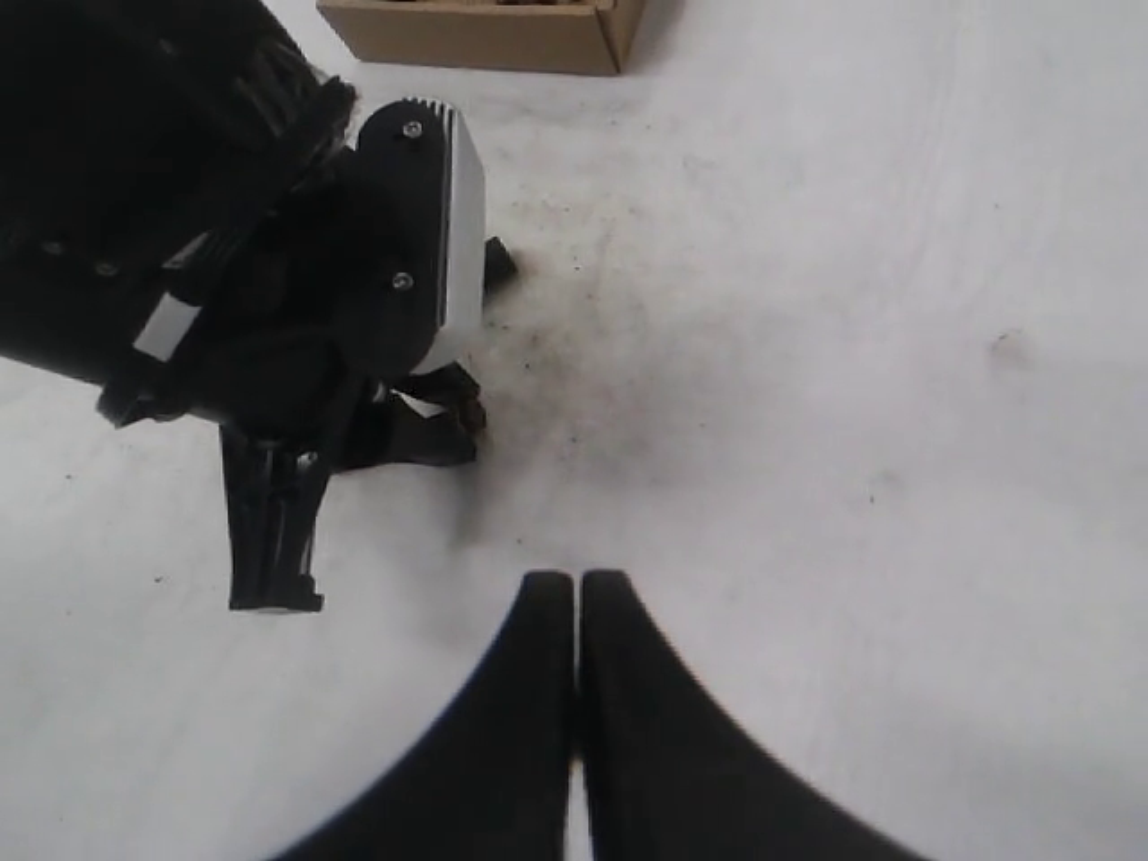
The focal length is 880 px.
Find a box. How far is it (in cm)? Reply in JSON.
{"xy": [487, 27], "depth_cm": 40.8}
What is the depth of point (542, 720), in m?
0.080
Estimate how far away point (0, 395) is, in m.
0.436
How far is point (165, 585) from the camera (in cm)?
36.8
